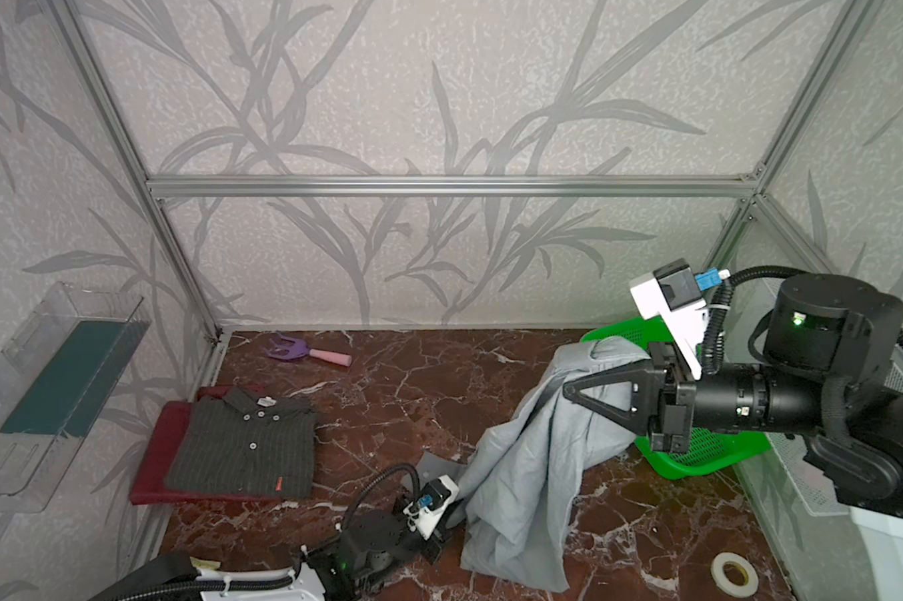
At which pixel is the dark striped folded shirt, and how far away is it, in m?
(237, 440), 0.959 m
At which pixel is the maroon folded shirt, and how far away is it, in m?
(155, 463), 0.987 m
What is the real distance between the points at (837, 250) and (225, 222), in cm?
114.9
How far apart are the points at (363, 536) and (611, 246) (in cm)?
86.3
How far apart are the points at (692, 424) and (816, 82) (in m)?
0.811
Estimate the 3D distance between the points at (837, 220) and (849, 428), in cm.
67.9
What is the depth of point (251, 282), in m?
1.184
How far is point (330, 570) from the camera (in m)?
0.654
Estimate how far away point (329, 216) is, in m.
1.051
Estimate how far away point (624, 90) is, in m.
0.864
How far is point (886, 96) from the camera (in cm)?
73.0
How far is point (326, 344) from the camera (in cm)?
122.2
